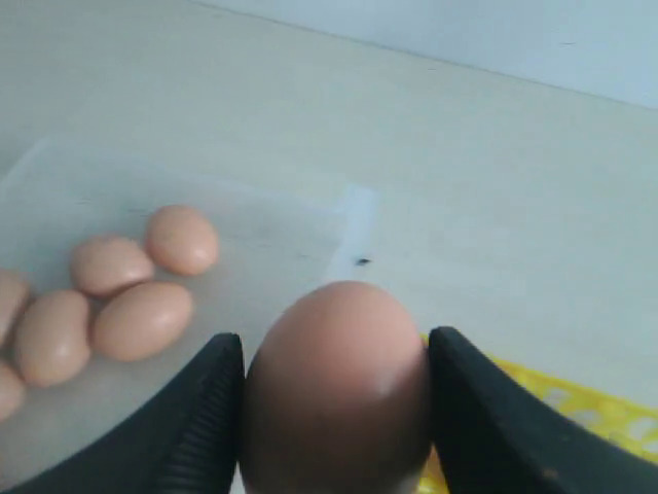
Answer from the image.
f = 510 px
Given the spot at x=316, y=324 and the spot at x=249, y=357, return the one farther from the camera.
The spot at x=249, y=357
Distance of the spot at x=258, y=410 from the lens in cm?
10.7 cm
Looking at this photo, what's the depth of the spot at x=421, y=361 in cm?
10.9 cm
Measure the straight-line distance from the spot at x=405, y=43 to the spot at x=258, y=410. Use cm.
42.6 cm
